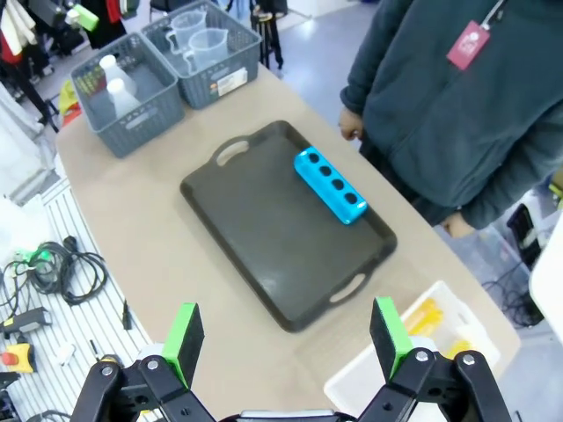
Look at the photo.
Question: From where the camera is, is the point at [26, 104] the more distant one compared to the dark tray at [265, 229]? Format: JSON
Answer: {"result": true}

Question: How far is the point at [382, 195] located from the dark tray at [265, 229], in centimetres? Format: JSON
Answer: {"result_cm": 26.4}

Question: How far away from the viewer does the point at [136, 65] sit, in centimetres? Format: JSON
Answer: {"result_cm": 81.1}

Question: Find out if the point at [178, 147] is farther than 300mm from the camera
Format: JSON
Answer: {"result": true}

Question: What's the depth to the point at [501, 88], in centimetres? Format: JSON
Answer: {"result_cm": 41.0}

